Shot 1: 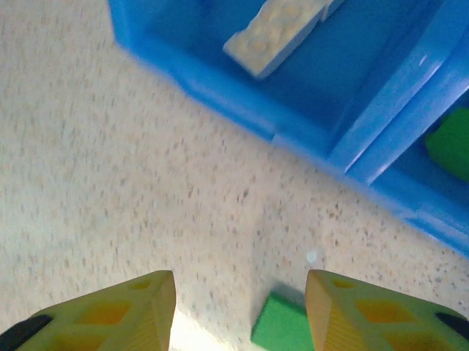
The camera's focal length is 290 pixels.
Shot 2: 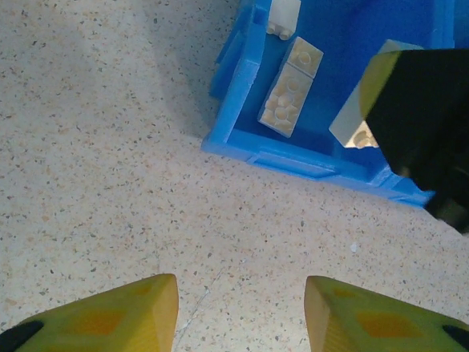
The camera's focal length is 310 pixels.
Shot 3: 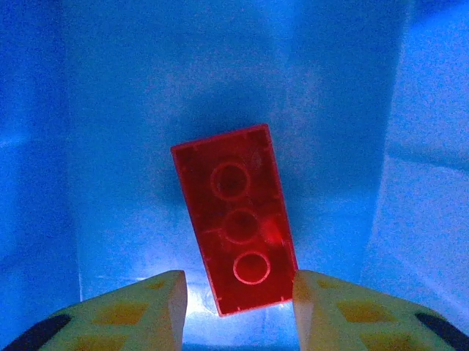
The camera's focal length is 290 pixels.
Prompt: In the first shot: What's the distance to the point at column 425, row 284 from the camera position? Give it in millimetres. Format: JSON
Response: {"value_mm": 189}

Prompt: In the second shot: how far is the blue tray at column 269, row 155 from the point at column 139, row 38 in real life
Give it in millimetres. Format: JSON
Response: {"value_mm": 159}

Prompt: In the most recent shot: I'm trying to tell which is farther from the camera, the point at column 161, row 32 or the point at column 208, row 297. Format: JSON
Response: {"value": "point at column 208, row 297"}

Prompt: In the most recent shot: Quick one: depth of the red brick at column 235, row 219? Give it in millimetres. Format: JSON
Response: {"value_mm": 99}

